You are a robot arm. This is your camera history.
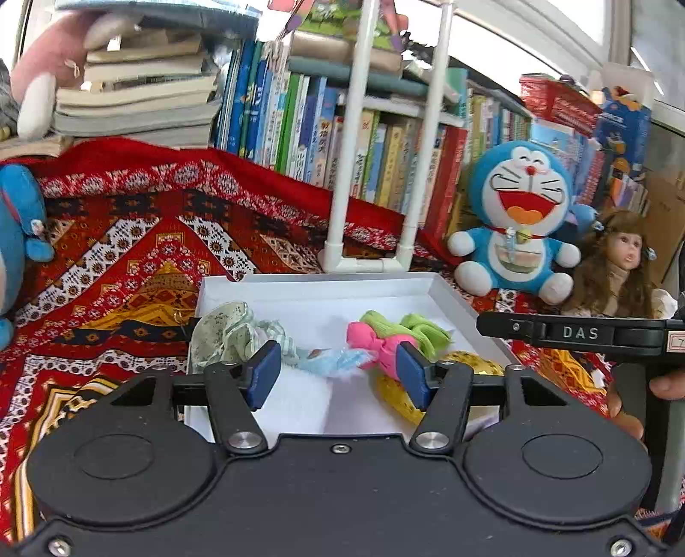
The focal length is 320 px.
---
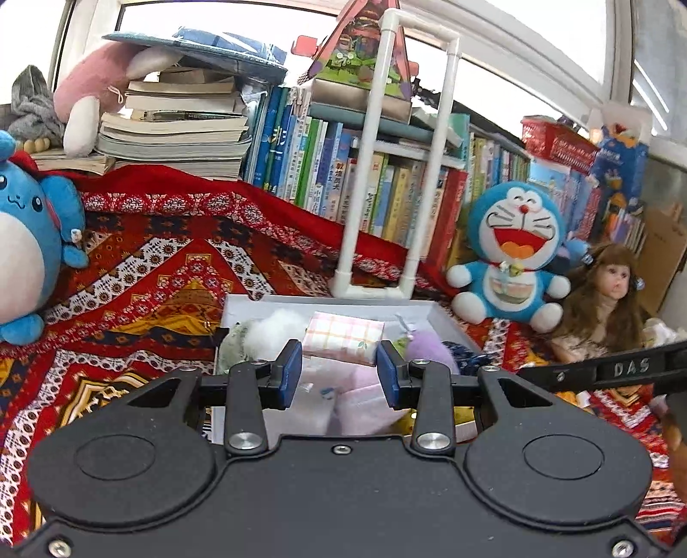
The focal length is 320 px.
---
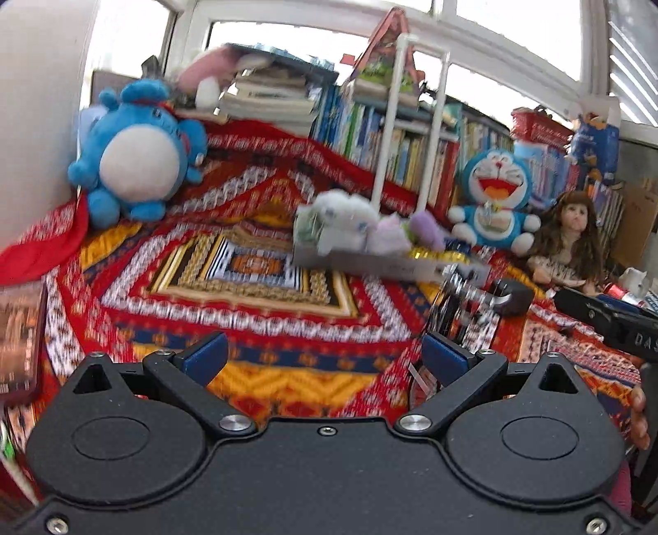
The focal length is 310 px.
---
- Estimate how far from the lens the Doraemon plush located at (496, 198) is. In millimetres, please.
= 600
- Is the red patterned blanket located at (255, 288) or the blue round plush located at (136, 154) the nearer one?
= red patterned blanket
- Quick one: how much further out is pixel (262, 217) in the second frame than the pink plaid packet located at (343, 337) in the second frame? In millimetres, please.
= 233
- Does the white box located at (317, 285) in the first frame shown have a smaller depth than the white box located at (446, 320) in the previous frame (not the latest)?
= yep
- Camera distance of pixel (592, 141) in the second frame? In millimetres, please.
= 666
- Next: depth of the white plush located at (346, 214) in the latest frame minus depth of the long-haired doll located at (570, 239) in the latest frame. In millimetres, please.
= -109
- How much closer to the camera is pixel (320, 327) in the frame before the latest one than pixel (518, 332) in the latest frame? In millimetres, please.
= 162
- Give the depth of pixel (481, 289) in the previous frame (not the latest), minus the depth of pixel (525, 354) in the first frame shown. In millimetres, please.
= 159
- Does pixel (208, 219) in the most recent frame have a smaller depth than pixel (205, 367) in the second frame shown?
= nope
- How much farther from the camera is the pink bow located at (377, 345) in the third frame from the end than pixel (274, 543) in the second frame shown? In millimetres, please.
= 211
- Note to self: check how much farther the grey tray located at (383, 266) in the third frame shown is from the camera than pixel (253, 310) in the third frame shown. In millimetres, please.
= 110
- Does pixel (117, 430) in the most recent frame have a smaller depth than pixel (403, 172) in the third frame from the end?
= yep
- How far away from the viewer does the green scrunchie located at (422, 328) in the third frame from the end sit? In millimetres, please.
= 260
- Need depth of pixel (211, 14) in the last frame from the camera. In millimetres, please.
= 618
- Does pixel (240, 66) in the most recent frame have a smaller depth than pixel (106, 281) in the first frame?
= nope
